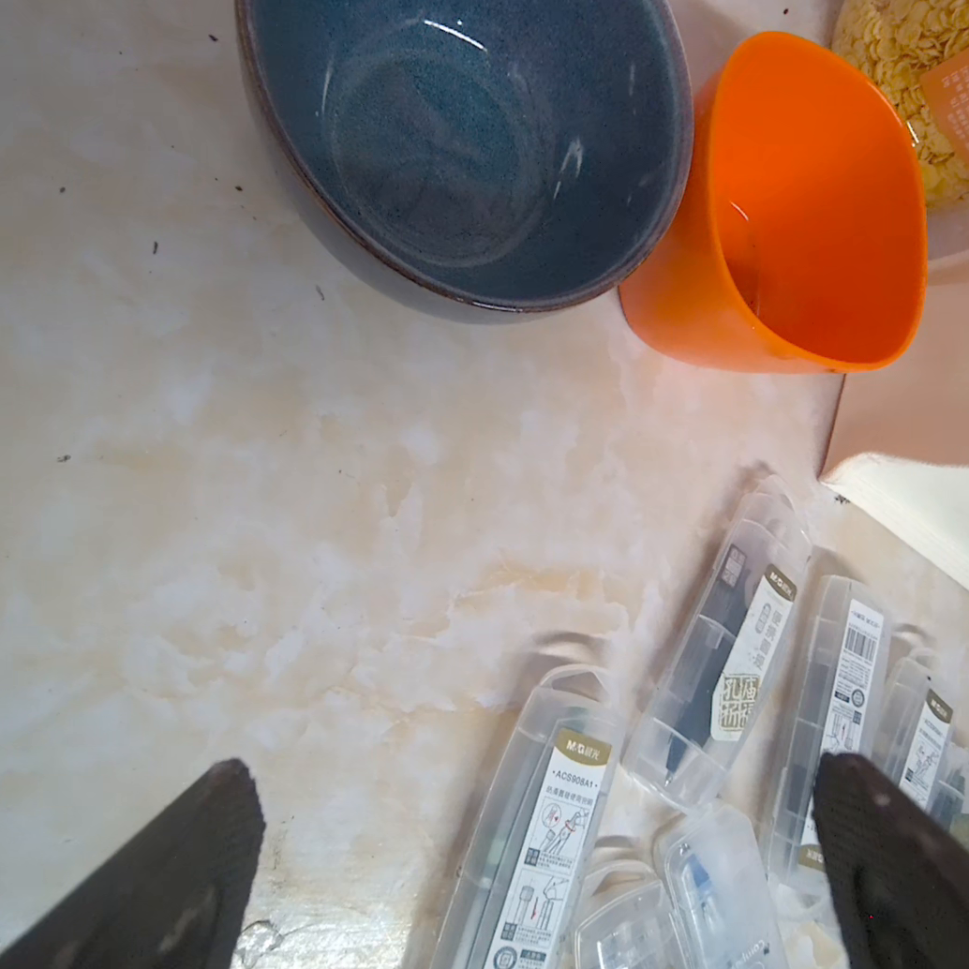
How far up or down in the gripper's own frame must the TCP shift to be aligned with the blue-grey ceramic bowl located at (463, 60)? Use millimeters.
Up by 103 millimeters
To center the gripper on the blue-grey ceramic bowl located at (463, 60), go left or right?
Left
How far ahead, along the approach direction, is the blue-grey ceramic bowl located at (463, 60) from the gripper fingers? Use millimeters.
207 millimeters
